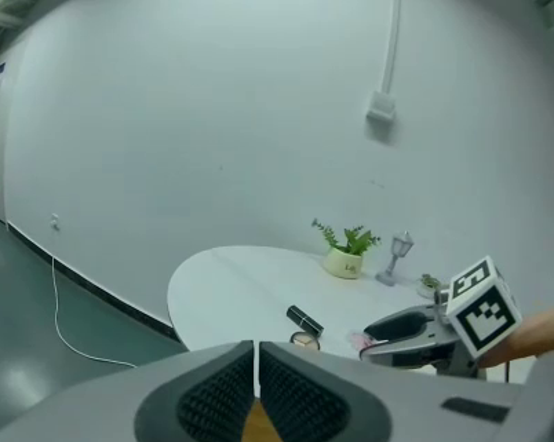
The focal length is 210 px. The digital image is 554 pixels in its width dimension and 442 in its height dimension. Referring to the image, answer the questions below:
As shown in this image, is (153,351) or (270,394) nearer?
(270,394)

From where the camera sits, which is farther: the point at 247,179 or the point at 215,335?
the point at 247,179

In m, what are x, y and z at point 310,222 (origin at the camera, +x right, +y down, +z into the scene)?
(0.130, 0.005, 0.797)

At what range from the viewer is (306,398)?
0.204ft

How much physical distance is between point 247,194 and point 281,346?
2.449 ft

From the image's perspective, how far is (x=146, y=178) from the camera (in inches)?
34.15

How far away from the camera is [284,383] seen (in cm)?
7.6

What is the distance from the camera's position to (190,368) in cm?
6.5

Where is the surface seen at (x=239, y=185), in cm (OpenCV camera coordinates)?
(-14.9, -14.4, 81.3)

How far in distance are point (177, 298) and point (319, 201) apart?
0.602 meters

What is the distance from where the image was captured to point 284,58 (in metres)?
0.711

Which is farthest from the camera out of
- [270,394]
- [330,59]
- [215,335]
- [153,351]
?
[153,351]

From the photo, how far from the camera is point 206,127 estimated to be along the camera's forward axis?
0.795 meters

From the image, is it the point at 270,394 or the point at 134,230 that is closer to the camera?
the point at 270,394

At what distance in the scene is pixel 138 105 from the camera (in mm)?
818

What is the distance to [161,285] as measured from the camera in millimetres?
948

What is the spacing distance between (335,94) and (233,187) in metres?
0.529

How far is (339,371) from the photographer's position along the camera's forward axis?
0.066 metres

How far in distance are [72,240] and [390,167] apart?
6.047ft

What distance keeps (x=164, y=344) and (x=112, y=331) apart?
0.326 meters

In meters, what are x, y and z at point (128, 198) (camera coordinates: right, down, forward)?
(-0.740, -0.123, 0.899)

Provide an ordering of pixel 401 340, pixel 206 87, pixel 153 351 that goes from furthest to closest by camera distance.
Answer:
pixel 153 351, pixel 206 87, pixel 401 340

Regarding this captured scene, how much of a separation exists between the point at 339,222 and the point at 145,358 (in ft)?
3.745
